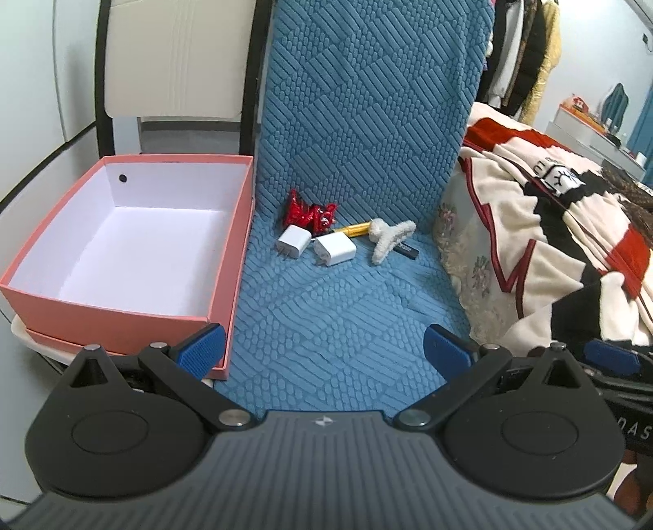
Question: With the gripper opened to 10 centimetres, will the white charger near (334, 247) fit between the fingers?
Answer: Yes

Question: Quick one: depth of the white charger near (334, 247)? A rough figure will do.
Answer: Depth: 49 centimetres.

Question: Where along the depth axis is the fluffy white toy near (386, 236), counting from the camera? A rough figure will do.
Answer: The depth is 52 centimetres.

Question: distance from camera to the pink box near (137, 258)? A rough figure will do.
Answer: Looks like 43 centimetres.

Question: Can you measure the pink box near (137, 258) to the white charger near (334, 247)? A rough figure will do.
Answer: I'd say 33 centimetres.

